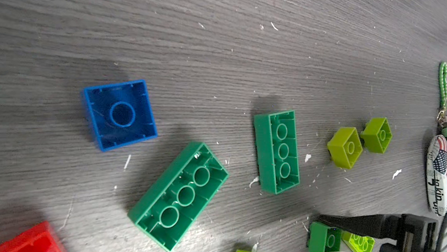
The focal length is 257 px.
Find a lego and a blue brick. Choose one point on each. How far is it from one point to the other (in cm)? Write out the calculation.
Lego: at (179, 197), depth ≈ 17.1 cm
Blue brick: at (120, 115), depth ≈ 14.2 cm
Difference in the image plane ≈ 5.4 cm
Depth difference = 17.1 − 14.2 = 2.9 cm
Distance = √(difference in the image plane² + depth difference²) = √(5.4² + 2.9²) = 6.1 cm
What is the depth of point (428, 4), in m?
0.446
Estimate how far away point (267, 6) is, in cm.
22.4
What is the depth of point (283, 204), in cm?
25.8
